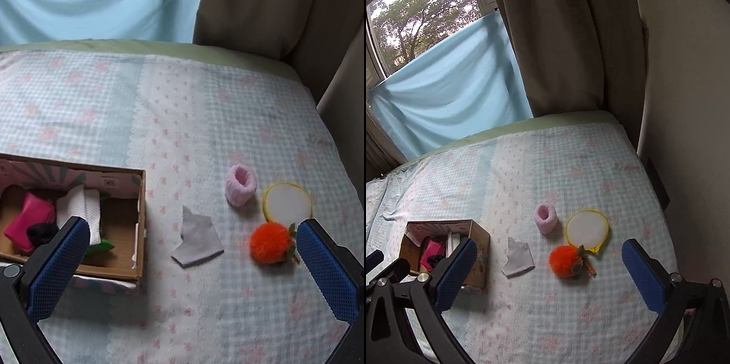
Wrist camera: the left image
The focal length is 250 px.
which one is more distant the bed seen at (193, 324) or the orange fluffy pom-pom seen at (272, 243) orange fluffy pom-pom
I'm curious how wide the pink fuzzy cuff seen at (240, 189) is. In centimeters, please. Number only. 5.9
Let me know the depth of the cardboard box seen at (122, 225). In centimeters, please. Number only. 40.5
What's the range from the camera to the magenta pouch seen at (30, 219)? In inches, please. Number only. 13.0
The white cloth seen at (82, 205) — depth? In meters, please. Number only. 0.362
